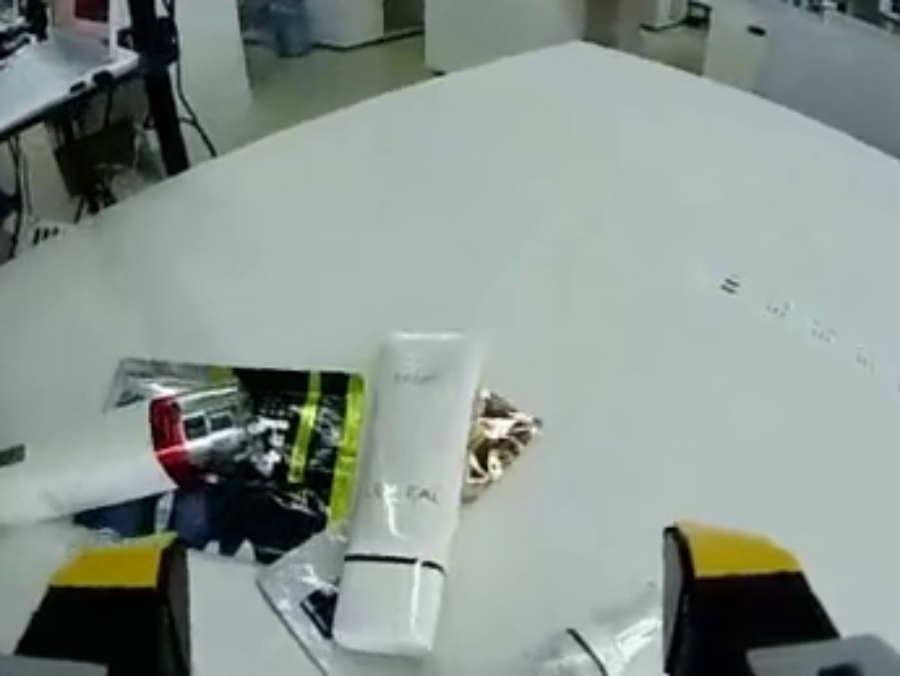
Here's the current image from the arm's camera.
Prompt: How wide do my fingers need to spread to hold the white bottle located at <423, 382> (mm)? Roughly is fine. Digits only.
Response: 43

Prompt: How far is the white bottle located at <423, 382> from where the picture was taken (mm)? Roughly is fine. Digits only.
Response: 286

